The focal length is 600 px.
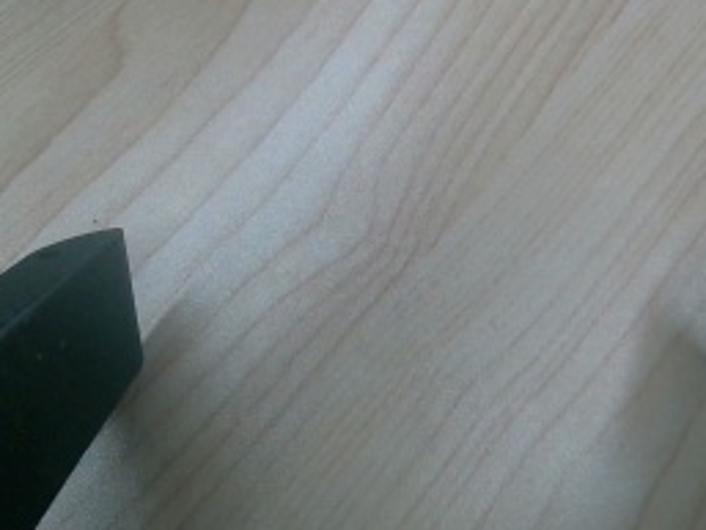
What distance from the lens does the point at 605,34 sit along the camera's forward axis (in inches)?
6.39

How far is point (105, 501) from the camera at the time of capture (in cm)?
12.4

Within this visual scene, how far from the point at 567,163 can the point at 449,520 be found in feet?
0.294

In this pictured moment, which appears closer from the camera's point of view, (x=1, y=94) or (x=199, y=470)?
(x=199, y=470)

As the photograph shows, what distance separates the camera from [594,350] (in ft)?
0.439

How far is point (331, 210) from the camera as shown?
0.475ft

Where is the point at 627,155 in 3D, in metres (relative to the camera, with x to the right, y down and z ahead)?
(0.071, -0.028, 0.150)

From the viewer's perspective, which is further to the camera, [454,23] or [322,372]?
[454,23]

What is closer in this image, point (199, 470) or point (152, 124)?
point (199, 470)

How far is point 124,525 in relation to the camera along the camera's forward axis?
0.123m

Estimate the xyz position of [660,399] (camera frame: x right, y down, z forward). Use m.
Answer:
(0.068, 0.030, 0.130)

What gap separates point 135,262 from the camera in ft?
0.462

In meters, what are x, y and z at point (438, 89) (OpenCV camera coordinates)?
(0.023, -0.047, 0.156)

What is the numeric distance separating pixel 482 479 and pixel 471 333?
0.102 feet

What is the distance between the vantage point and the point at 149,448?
12.7 centimetres

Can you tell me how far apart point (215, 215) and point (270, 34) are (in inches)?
2.15

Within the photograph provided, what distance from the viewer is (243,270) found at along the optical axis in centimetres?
14.0

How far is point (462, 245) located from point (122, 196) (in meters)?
0.083

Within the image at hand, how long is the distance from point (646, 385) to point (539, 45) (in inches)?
3.69

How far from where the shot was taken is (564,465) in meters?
0.126

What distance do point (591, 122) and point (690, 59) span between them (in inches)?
1.48
